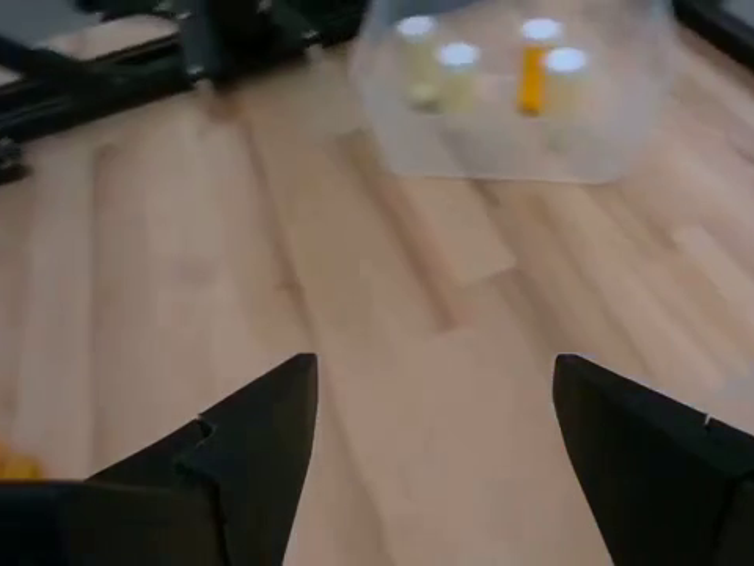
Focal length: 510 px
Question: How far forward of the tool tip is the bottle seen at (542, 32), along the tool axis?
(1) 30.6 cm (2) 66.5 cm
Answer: (1)

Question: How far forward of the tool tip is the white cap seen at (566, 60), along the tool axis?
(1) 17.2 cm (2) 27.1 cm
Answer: (2)

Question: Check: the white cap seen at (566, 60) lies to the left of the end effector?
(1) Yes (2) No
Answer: (2)

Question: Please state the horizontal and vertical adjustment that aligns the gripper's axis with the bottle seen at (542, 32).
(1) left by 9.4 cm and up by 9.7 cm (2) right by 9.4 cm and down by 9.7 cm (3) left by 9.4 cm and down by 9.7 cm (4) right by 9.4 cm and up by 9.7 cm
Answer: (4)

